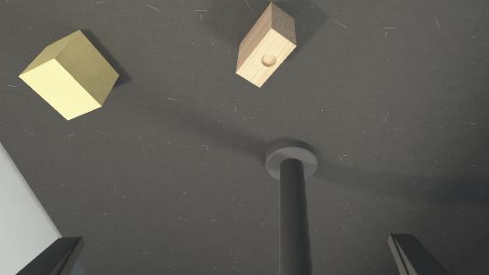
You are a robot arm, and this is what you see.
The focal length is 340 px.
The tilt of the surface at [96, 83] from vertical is 0°.
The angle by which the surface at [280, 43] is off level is 0°.
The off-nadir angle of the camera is 44°.
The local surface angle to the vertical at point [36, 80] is 90°.
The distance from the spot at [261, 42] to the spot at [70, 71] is 0.23 m.
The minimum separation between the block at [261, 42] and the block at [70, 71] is 0.18 m.
